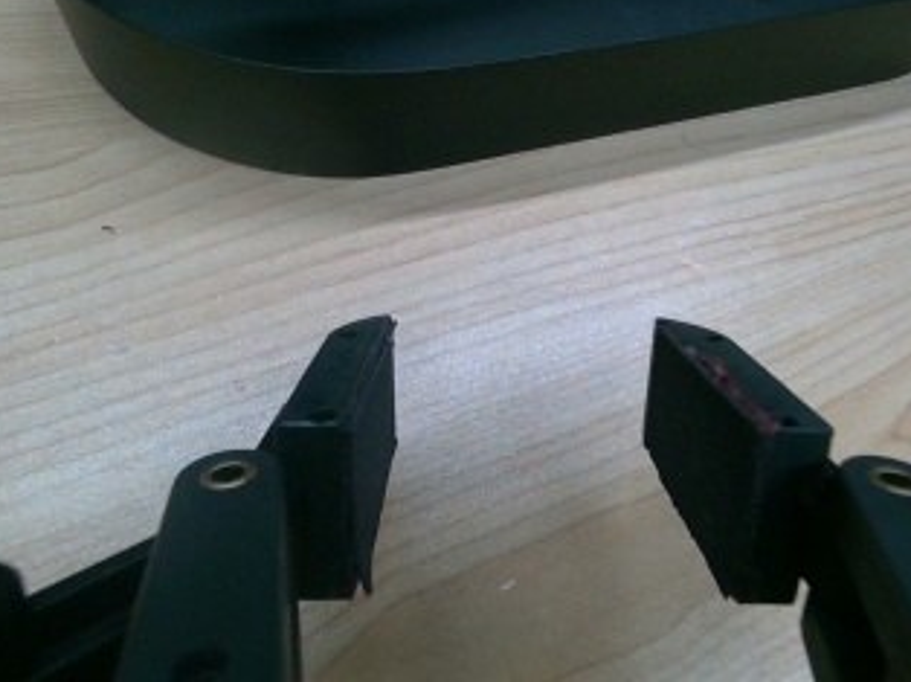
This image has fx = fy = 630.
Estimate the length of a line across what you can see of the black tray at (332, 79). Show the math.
Physical span ~ 21.8 cm
Edge pixels: (100, 81), (880, 81)
Span in pixels = 880 - 100 = 780 px
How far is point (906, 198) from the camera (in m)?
0.168
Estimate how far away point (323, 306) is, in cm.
13.2
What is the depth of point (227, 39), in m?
0.167
